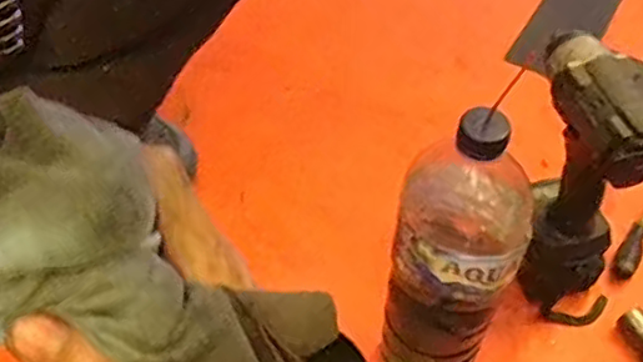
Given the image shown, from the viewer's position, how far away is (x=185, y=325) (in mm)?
215

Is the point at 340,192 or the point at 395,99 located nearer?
the point at 340,192

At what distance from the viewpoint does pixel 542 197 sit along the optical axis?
2.252 ft

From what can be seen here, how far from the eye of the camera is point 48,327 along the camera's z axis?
0.22 m

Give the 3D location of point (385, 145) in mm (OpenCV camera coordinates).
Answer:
(77, -43, 855)

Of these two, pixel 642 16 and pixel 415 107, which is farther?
pixel 642 16

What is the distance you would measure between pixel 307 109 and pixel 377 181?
0.443 ft

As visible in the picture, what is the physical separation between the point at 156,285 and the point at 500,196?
349 mm

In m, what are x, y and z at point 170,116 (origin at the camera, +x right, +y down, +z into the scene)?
(-0.177, -0.075, 0.839)

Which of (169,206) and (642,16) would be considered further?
(642,16)

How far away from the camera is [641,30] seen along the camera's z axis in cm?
110.1

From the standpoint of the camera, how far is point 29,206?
20.4 centimetres

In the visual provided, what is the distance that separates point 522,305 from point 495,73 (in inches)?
13.44

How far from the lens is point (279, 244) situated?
30.14 inches

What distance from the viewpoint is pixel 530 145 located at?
836 millimetres

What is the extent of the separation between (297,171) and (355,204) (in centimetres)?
7.7

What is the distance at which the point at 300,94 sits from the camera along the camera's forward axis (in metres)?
0.90

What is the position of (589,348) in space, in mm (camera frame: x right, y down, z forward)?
(259, 162, 673)

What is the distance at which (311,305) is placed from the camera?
0.24 meters

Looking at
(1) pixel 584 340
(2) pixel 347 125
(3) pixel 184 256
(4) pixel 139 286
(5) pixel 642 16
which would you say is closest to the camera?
(4) pixel 139 286

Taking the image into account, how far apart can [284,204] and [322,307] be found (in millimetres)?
552

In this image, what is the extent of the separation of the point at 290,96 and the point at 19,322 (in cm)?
69.9

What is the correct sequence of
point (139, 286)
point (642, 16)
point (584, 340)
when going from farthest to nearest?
1. point (642, 16)
2. point (584, 340)
3. point (139, 286)
